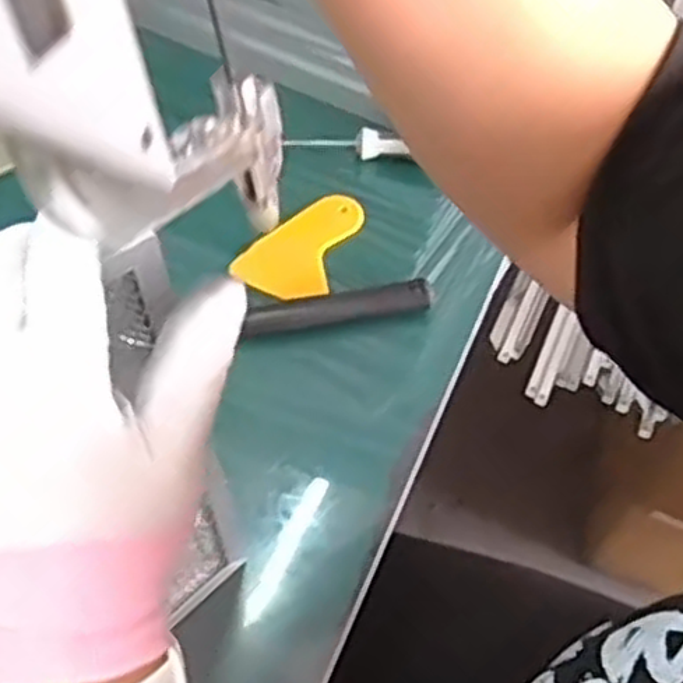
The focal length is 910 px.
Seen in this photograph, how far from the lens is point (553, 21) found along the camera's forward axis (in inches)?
11.06

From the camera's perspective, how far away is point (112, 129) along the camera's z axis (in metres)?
0.188

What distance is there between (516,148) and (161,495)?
167 millimetres

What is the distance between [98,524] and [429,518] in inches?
45.65

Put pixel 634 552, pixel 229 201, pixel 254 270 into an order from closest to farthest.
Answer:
pixel 254 270
pixel 229 201
pixel 634 552

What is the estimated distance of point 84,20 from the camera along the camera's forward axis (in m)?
0.170

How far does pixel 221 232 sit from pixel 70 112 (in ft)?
2.333

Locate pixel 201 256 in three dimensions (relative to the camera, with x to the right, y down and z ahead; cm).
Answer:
(-13.7, -8.3, 87.4)

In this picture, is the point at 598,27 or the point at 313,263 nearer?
the point at 598,27

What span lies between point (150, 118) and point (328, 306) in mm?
419

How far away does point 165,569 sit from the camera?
283mm

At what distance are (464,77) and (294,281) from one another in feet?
1.126

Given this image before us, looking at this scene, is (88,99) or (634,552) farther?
(634,552)

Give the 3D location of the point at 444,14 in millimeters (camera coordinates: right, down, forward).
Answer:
(30, -97, 273)

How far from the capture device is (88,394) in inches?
10.37

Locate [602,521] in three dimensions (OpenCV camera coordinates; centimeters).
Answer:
(32.7, 22.8, 116.6)

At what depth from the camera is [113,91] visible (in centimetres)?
18.5

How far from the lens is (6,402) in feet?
0.840

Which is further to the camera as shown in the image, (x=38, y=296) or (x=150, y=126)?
(x=38, y=296)

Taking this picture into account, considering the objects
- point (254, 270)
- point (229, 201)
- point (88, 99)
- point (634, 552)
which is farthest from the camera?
point (634, 552)

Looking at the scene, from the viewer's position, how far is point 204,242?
34.45 inches

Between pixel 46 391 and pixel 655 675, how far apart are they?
0.204 m

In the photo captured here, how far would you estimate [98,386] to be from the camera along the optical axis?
0.264 m
